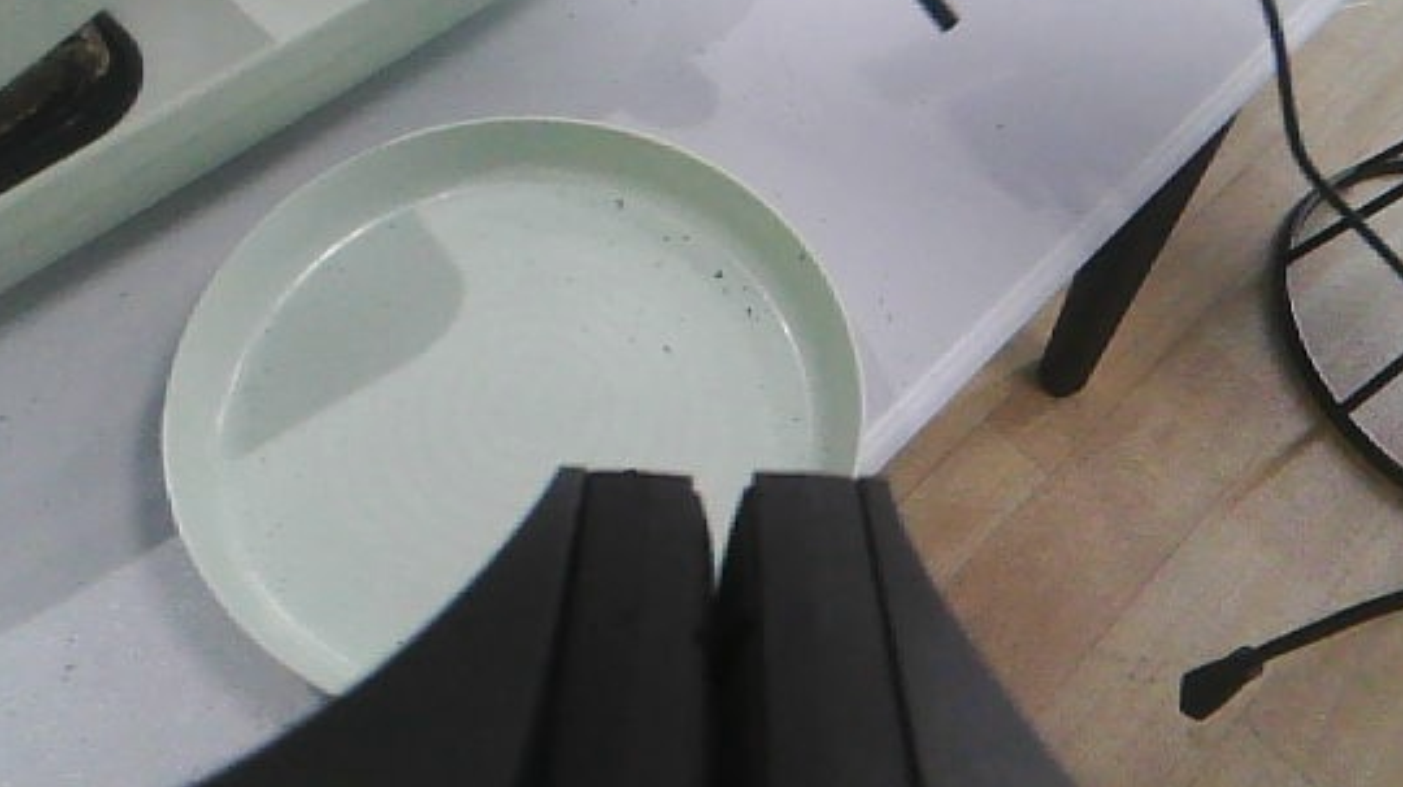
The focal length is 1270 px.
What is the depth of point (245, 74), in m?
0.350
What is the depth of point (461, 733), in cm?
7.5
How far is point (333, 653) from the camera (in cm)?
31.3
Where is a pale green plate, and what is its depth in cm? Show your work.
Location: (494, 305)
Edges: (168, 492), (801, 247)
Size in the image = √((801 − 168)² + (492 − 247)²) = 679 px
True size ≈ 18.2 cm
Distance from the camera = focal length × true size / size in the image = 1270 × 18.2 / 679 = 34.0 cm
